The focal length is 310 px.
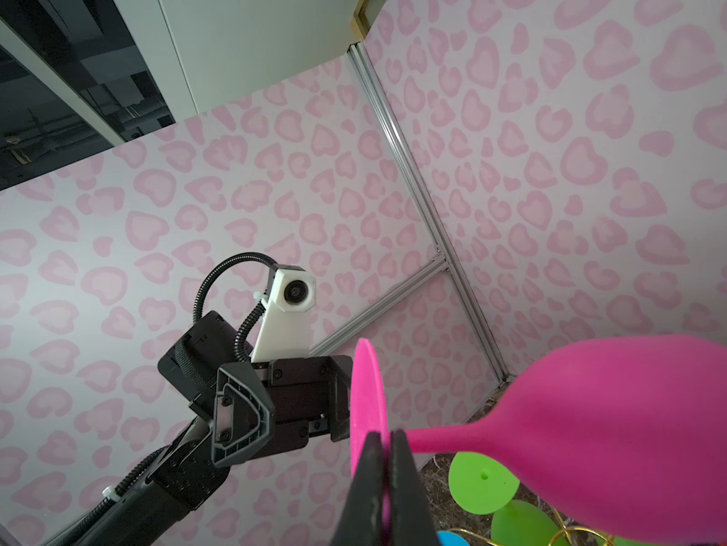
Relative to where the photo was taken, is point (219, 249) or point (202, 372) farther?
point (219, 249)

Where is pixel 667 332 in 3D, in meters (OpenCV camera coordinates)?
(0.499, 0.092, 0.466)

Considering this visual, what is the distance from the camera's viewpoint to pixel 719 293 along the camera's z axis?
0.386m

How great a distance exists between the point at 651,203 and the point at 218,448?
1.926 feet

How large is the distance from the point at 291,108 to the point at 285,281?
606 millimetres

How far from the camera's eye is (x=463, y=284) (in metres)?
0.862

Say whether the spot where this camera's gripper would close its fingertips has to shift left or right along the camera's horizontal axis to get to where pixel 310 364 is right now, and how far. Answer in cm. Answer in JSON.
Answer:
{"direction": "left", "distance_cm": 5.2}

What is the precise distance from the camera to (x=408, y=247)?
838 mm

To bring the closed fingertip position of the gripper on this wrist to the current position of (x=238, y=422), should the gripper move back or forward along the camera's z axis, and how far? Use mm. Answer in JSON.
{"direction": "forward", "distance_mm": 133}

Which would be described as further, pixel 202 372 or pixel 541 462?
pixel 202 372

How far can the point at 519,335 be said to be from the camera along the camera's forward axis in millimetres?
784

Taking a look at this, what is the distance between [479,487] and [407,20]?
2.468ft

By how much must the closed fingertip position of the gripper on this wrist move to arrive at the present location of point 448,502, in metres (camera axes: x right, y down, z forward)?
(0.185, 0.424, 0.568)

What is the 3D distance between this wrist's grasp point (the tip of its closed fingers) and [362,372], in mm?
29

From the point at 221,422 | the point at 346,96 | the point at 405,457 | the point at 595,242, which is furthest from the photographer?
the point at 346,96

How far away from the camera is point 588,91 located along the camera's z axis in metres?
0.415

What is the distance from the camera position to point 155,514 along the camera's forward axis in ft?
1.030

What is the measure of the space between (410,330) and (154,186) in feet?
2.192

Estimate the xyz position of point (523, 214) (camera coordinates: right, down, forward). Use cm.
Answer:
(32.8, -11.0, 60.2)

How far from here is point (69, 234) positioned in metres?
0.608

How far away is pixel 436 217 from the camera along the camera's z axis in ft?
2.732

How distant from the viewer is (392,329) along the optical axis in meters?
0.828

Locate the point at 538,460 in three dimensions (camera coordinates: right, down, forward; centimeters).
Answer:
(6.2, 6.2, 10.3)

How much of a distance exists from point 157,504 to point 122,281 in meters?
0.466

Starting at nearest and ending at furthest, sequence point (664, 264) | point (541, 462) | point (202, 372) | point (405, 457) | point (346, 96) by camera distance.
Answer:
point (405, 457) → point (541, 462) → point (202, 372) → point (664, 264) → point (346, 96)

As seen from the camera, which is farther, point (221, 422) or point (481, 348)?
point (481, 348)

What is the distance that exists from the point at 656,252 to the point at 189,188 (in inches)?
33.55
